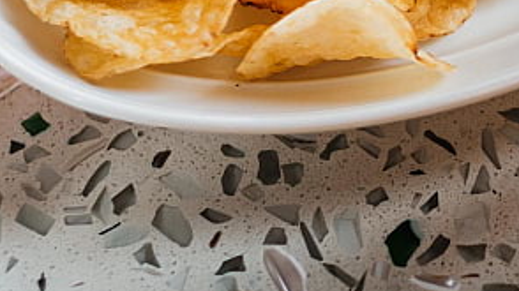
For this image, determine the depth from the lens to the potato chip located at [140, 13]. 0.460 metres
